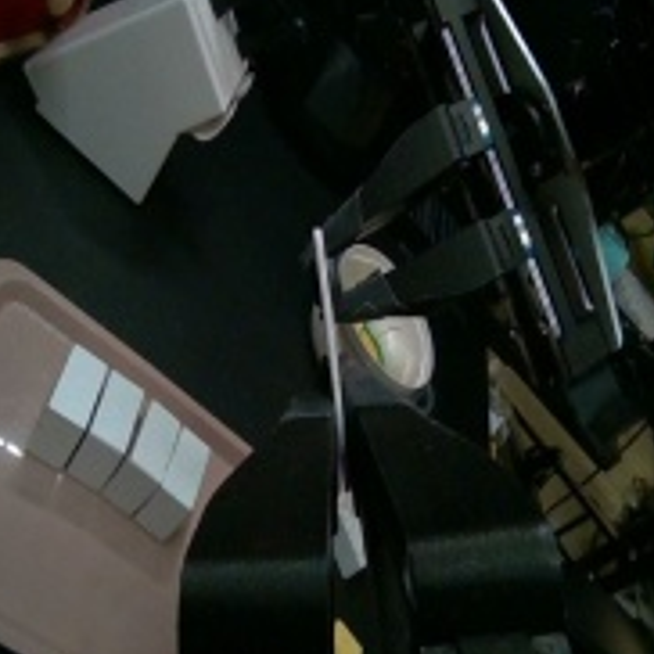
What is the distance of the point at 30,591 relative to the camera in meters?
0.281

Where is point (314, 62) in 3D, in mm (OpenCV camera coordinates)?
(-15, -234, 653)

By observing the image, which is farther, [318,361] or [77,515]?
[318,361]

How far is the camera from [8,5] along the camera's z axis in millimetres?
389

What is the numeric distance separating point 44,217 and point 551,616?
397 millimetres

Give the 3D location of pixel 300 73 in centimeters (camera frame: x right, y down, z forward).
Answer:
(-3.2, -22.6, 65.9)

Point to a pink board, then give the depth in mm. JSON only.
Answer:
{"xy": [12, 508], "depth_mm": 291}

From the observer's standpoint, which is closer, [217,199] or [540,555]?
[540,555]

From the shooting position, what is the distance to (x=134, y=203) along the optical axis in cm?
45.1

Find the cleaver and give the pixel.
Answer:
(332, 350)

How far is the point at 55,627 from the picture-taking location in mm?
282

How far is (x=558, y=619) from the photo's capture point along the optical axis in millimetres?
73

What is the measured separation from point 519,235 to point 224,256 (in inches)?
12.08

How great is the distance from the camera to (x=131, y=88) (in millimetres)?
403

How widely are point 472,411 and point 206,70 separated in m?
0.435

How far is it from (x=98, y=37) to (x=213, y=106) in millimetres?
89

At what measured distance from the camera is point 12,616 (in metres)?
0.271

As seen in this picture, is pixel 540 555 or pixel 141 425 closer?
pixel 540 555

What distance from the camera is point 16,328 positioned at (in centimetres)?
33.4
